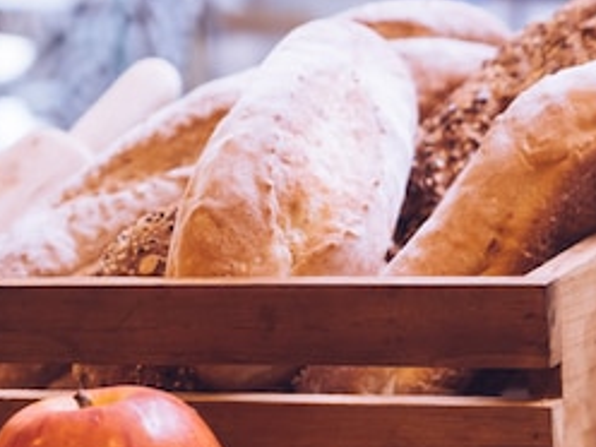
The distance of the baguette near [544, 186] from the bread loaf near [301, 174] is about 74 mm.
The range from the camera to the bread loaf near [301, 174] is 827 mm.
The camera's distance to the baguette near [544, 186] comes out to 836 mm.
